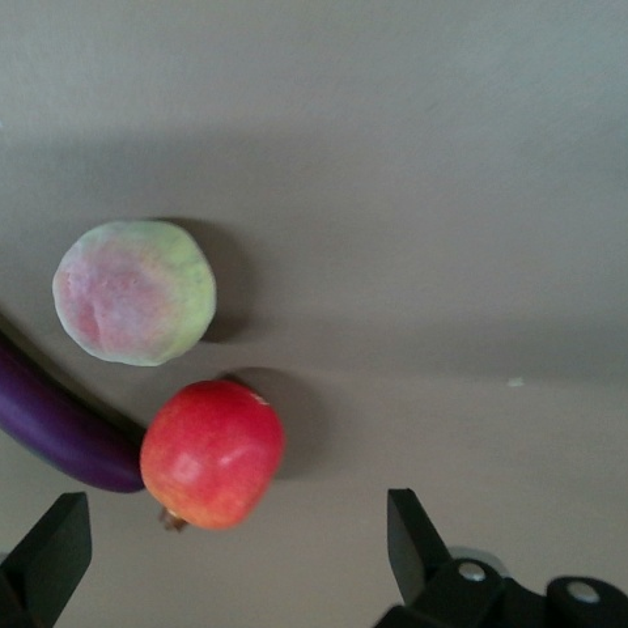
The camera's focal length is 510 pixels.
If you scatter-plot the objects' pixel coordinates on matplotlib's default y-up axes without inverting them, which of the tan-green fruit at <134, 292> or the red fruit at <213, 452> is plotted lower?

the tan-green fruit

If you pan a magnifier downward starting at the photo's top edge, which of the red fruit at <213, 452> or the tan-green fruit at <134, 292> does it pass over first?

the tan-green fruit

